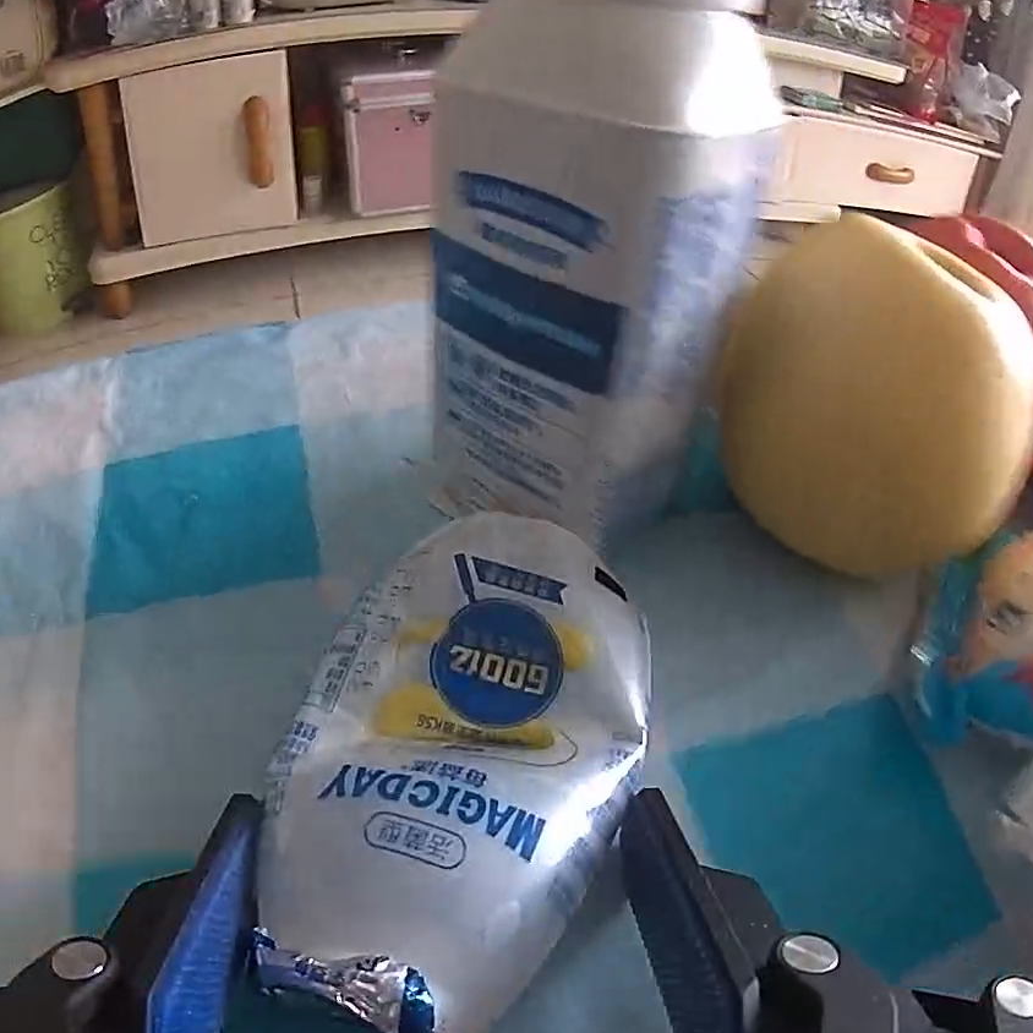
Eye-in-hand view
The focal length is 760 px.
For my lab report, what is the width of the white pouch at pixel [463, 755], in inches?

2.1 inches

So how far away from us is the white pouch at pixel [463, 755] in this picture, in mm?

110 millimetres

